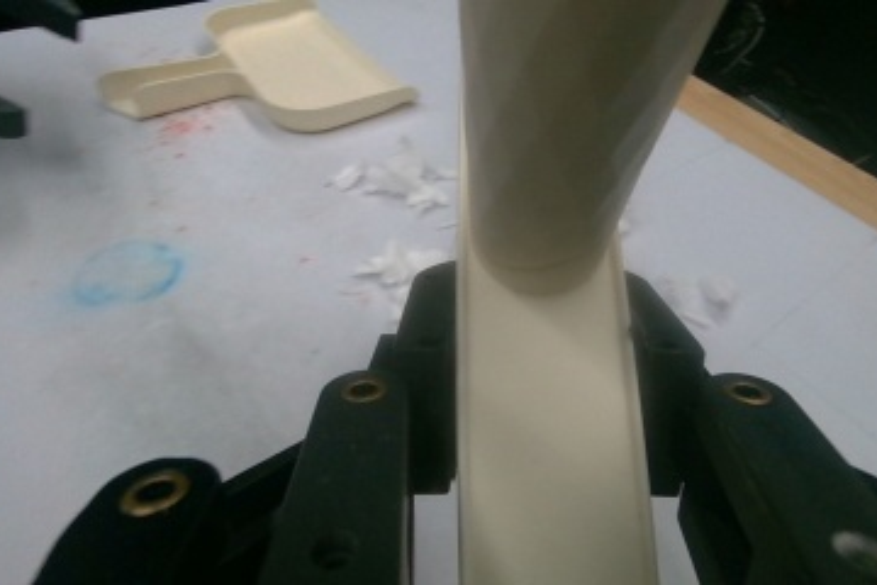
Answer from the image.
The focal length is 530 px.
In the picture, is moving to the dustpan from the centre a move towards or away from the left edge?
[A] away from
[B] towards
B
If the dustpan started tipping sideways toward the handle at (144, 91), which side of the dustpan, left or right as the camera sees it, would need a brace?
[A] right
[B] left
B
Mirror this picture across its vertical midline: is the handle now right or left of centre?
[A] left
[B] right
B
